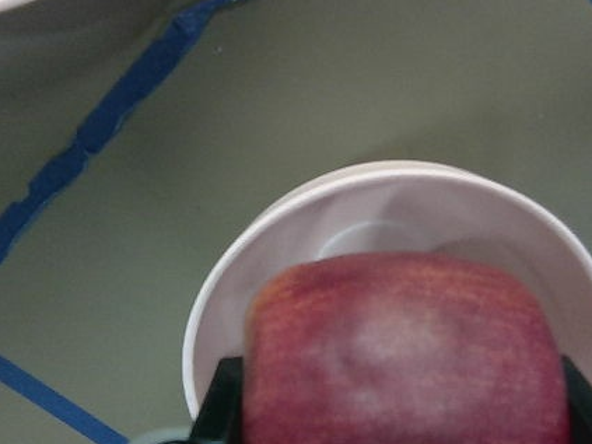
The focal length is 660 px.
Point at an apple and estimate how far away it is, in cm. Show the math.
Location: (407, 437)
Edges: (244, 411), (567, 411)
Size in the image = 567 - 244 = 323 px
Physical size ~ 6.4 cm
Depth = focal length * physical size / size in the image = 660 * 6.4 / 323 = 13.1 cm
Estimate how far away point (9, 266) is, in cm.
22.4
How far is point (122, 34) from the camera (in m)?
0.196
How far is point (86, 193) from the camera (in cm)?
21.5
